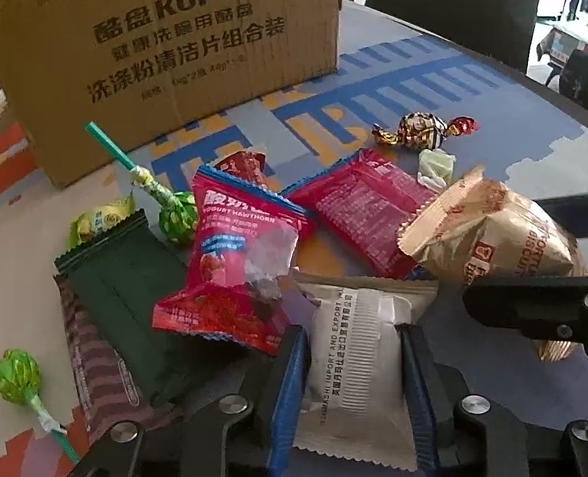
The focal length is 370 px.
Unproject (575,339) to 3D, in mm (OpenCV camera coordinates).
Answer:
(73, 27, 74)

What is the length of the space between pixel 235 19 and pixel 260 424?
0.726 ft

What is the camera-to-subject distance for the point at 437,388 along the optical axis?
80mm

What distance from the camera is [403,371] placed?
103 millimetres

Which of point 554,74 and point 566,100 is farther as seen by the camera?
point 554,74

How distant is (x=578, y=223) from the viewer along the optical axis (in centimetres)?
11.3

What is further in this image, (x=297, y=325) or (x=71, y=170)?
(x=71, y=170)

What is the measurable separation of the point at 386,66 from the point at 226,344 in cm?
25.1

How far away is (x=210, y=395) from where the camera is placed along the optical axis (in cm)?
12.7

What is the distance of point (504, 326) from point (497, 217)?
1.42 inches

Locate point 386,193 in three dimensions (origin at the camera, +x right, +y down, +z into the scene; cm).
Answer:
(4.0, -2.0, 15.7)

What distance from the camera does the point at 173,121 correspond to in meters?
0.235

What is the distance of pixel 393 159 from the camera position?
0.645 ft

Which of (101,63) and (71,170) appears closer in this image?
(101,63)

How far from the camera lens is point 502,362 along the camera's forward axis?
118mm

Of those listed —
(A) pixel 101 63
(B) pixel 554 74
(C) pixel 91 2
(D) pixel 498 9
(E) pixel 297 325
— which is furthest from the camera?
(B) pixel 554 74

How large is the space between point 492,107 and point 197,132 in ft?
0.686

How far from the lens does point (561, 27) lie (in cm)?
130.2

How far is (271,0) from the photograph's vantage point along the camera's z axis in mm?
201

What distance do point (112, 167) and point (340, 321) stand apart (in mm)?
198

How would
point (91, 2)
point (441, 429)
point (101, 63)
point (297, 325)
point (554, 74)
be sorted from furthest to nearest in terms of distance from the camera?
point (554, 74) > point (101, 63) > point (91, 2) > point (297, 325) > point (441, 429)

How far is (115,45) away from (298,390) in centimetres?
20.4

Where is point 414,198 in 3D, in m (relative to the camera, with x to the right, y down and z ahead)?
(0.052, -0.018, 0.155)
